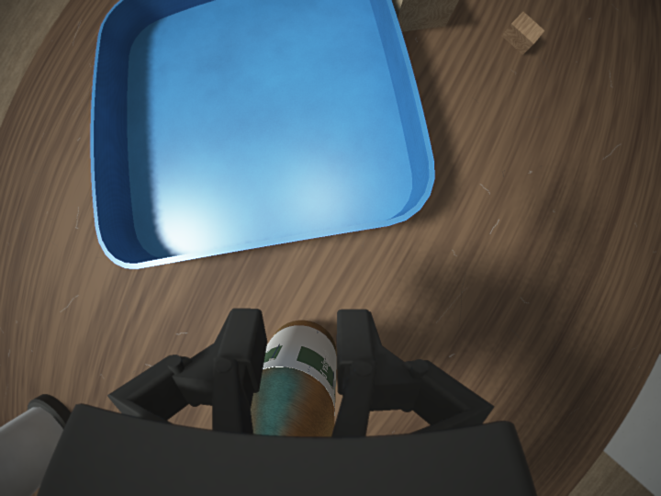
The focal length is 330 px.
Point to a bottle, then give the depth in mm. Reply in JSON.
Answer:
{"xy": [296, 383], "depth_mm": 139}

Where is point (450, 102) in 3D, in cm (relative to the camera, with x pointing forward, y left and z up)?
(23.4, -9.5, 11.6)

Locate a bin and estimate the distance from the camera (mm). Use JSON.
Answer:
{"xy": [251, 126], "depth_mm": 236}

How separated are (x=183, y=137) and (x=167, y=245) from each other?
0.088 meters

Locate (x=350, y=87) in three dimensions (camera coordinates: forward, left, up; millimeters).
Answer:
(233, -15, 123)

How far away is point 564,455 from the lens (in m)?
0.245

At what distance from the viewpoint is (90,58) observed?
0.786ft

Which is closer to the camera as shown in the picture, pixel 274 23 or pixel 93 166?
pixel 93 166

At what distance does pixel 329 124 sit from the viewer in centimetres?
23.4

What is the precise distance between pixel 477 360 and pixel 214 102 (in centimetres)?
29.9

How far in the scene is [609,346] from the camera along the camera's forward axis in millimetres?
239

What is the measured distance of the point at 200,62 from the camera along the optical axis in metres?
0.234

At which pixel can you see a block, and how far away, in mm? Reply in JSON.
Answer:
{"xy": [522, 33], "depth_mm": 207}

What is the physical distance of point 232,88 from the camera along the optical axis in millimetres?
235

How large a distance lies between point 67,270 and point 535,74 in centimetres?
47.5

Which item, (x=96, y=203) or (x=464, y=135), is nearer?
(x=96, y=203)

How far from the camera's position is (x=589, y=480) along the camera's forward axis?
945 mm

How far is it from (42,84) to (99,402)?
0.358 meters

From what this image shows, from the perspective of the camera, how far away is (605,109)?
0.228 metres
